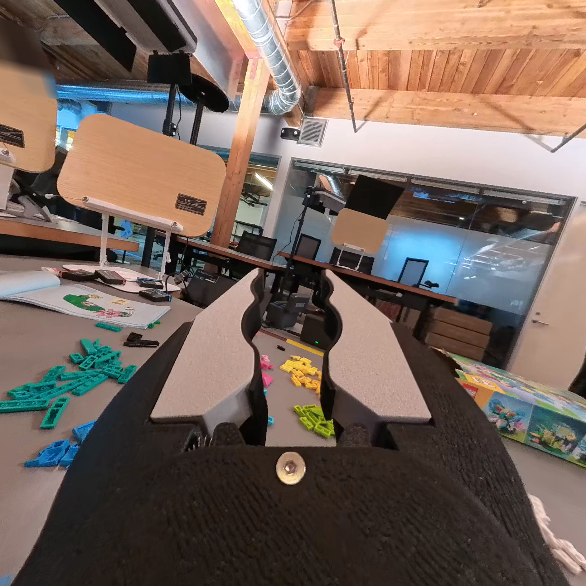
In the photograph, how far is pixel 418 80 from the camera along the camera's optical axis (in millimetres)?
3226

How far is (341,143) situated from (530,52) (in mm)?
2108

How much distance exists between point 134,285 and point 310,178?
4.255 meters

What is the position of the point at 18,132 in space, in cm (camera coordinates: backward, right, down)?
(-55.4, -60.2, -35.4)

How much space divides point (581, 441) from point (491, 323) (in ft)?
12.469

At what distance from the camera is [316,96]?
3843 millimetres

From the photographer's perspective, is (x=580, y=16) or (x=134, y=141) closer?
(x=134, y=141)

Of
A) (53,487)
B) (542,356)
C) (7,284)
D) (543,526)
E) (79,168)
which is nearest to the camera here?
(53,487)

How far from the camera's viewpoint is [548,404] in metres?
0.361

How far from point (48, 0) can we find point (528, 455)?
6.553 meters

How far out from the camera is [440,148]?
11.175 feet

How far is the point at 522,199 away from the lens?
126.47 inches

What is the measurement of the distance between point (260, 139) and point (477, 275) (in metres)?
3.937

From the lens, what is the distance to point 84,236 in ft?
2.270

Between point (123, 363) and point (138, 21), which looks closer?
point (123, 363)

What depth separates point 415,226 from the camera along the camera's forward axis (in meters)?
3.648

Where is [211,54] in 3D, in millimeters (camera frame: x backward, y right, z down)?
(-2459, -793, -2328)

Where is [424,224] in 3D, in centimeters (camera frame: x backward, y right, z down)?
(-361.0, 189.6, -99.8)

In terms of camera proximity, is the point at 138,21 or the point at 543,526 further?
the point at 138,21

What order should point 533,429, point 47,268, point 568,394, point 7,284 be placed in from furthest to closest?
point 47,268
point 568,394
point 7,284
point 533,429

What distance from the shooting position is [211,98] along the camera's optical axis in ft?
6.592

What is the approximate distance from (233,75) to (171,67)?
2.807 m

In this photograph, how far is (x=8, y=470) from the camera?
14.8cm
